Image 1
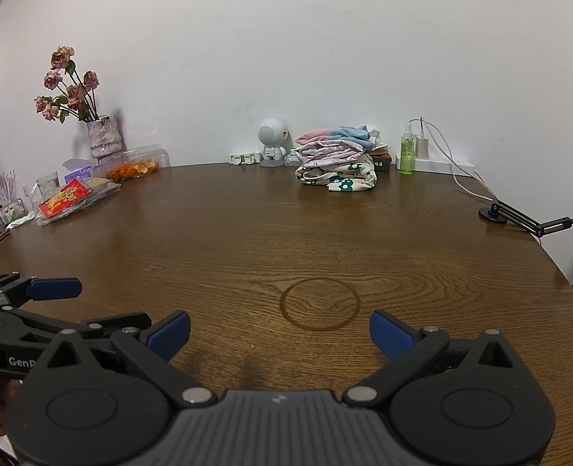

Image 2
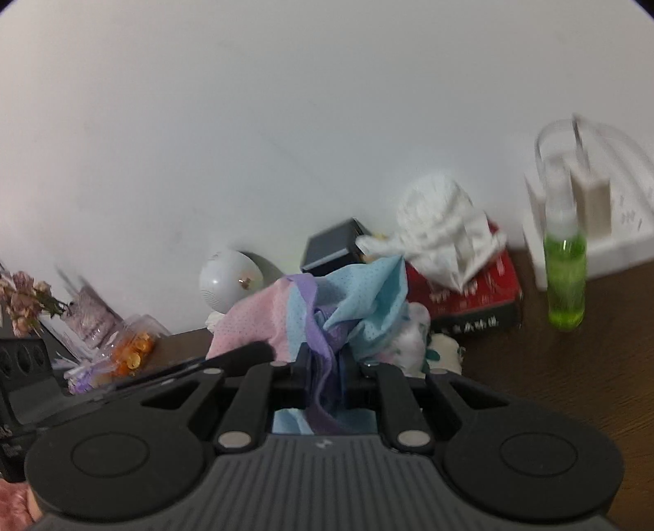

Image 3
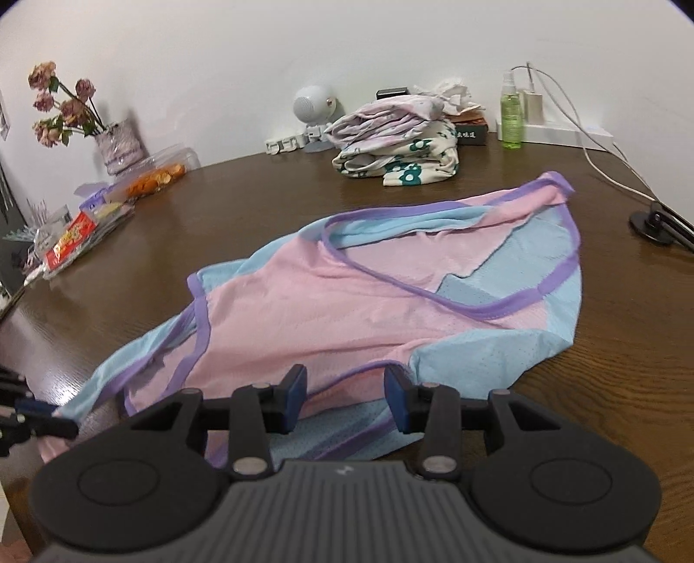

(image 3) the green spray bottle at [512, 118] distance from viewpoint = 15.6 inches
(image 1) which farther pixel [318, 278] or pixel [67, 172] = Pixel [67, 172]
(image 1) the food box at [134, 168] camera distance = 32.9 inches
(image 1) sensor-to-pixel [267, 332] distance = 9.2 inches
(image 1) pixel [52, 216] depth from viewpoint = 21.6 inches
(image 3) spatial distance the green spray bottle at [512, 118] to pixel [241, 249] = 17.1 inches
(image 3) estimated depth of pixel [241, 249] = 13.4 inches
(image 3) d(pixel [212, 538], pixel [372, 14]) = 26.0 inches
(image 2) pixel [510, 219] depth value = 9.6 inches
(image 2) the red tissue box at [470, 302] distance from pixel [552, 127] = 6.2 inches
